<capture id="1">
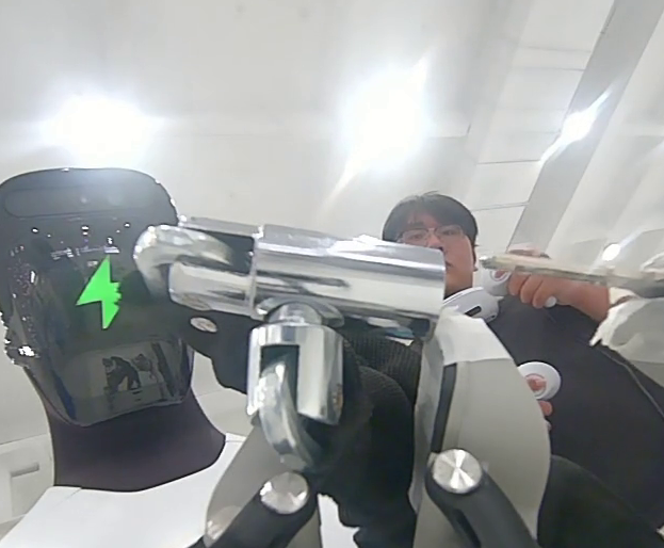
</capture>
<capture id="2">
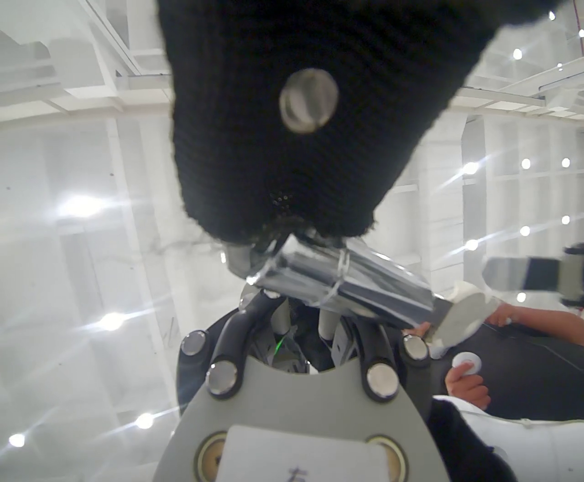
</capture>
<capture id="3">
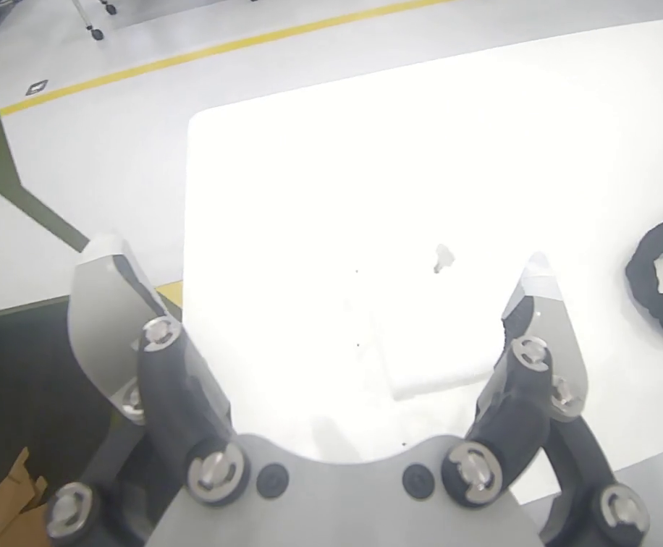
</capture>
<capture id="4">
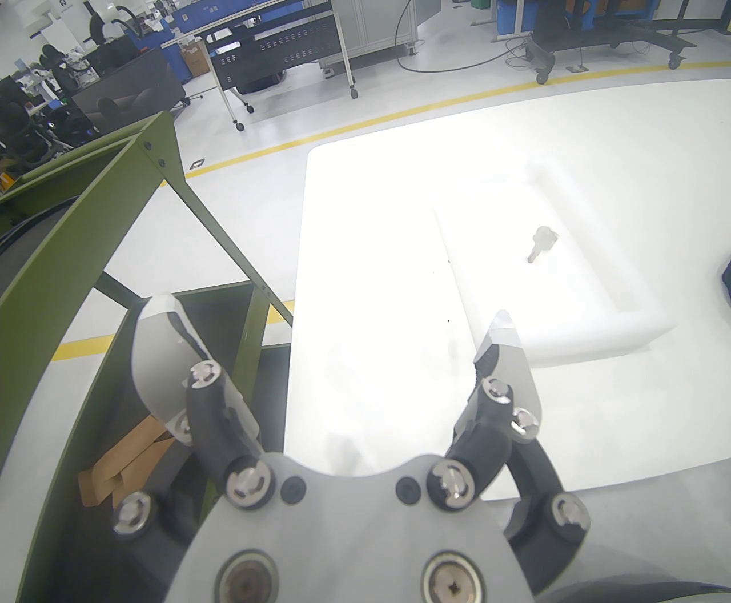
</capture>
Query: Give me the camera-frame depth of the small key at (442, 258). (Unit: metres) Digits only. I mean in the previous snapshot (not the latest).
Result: 0.384
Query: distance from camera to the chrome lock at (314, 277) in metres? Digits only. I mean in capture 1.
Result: 0.089
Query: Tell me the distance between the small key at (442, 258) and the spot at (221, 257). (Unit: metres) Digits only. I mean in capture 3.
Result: 0.266
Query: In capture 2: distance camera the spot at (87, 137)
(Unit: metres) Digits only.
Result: 3.279
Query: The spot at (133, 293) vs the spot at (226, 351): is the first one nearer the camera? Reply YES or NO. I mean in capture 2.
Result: NO
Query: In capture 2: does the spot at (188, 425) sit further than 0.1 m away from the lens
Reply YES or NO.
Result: NO
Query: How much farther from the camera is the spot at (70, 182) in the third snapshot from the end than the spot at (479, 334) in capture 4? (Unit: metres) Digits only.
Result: 2.938
